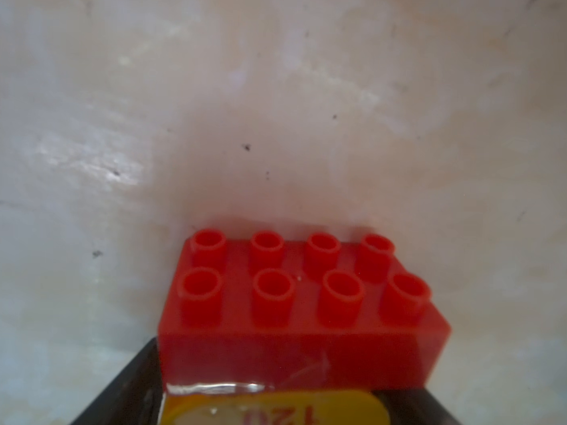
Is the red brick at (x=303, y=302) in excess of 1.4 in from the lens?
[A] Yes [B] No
A
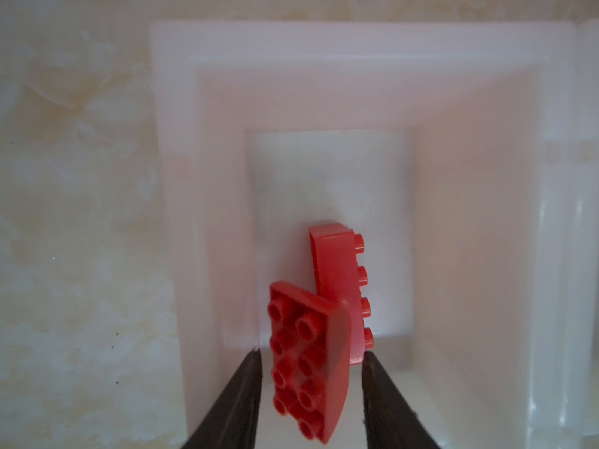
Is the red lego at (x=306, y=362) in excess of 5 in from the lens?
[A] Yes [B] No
B
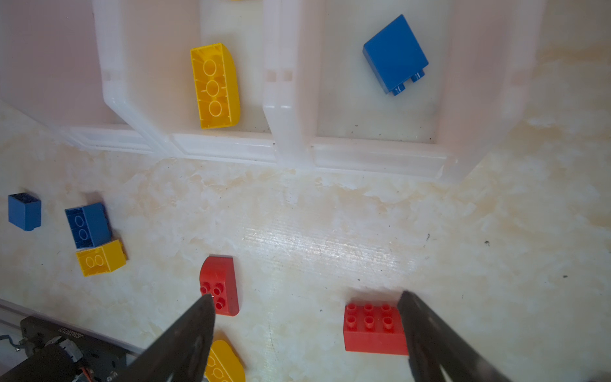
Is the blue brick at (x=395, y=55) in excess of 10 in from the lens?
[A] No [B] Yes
A
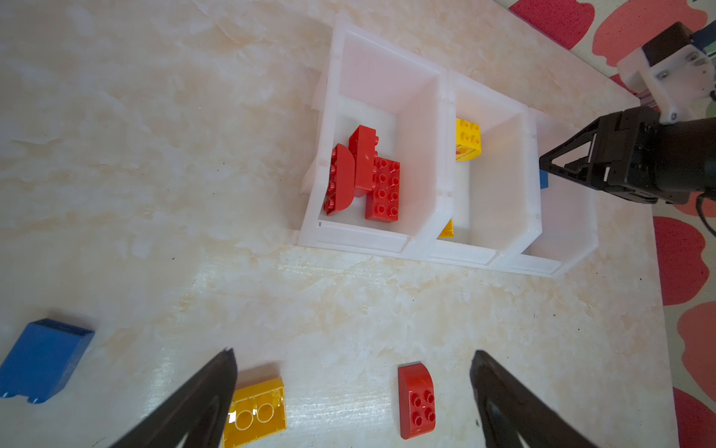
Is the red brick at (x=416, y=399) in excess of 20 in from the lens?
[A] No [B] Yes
A
